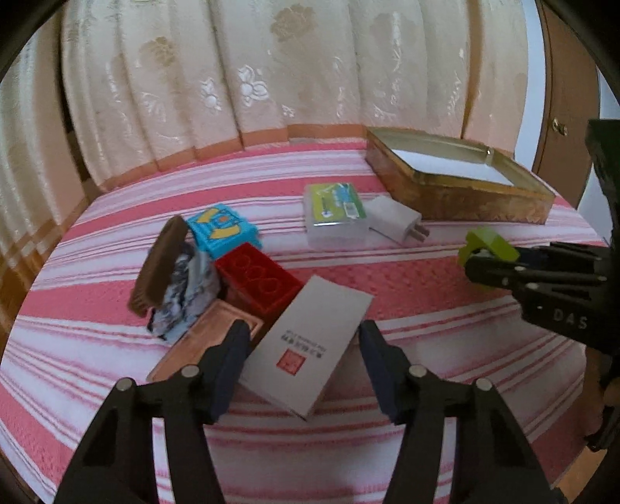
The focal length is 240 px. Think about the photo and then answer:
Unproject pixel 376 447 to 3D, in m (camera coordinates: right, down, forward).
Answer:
(0.038, 0.093, 0.091)

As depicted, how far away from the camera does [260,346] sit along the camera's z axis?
112 millimetres

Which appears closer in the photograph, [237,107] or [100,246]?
[100,246]

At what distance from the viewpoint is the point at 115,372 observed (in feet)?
0.399

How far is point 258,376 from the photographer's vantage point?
10.1 centimetres

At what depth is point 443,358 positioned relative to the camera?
122 millimetres

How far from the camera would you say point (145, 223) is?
265 millimetres

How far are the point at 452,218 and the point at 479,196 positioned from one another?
0.143 feet

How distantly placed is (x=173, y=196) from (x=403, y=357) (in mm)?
358

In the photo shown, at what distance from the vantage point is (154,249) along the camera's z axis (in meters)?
0.156

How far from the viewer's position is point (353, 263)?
0.187m

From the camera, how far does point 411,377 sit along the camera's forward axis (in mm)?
69

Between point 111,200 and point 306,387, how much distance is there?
1.668 ft

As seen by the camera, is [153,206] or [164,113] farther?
[164,113]

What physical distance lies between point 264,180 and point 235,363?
0.276 m

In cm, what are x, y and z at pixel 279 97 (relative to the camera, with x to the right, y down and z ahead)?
(-4.4, -31.3, 36.1)

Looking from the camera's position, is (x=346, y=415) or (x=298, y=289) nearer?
(x=346, y=415)
